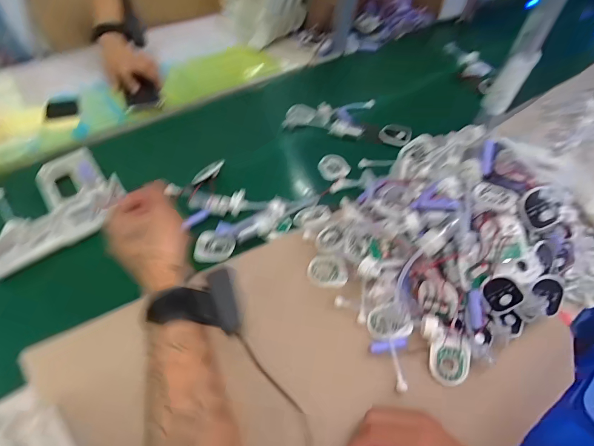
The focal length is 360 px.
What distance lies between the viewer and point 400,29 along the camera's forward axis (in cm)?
113.1

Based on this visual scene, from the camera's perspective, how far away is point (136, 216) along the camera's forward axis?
15.69 inches

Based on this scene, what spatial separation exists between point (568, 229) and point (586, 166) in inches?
10.38

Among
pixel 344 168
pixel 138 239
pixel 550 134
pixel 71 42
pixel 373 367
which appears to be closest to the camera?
pixel 138 239

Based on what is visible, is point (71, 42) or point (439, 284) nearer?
point (439, 284)

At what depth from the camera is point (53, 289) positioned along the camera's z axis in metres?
0.537

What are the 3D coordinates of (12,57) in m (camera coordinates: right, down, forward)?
(-0.683, -0.396, 0.873)

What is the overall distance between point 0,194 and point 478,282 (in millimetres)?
751

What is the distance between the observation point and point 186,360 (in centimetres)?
32.1

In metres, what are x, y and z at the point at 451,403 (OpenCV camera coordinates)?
(0.190, 0.223, 0.447)

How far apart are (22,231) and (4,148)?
0.225 meters

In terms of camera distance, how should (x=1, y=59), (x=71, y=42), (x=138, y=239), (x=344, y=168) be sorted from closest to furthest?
1. (x=138, y=239)
2. (x=344, y=168)
3. (x=1, y=59)
4. (x=71, y=42)

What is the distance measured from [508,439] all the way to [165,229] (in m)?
0.481

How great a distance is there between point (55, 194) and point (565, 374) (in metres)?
0.820

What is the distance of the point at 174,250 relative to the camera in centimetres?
37.6

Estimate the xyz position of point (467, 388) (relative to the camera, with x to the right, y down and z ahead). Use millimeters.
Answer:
(214, 207, 456)

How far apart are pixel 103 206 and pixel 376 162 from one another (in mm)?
495

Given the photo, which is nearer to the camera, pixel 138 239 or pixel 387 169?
pixel 138 239

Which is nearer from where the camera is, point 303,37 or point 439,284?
point 439,284

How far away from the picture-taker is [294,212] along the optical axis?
2.013ft

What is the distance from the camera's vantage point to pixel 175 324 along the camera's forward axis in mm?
335

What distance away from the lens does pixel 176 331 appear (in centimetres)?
33.1

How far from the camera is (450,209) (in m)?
0.480
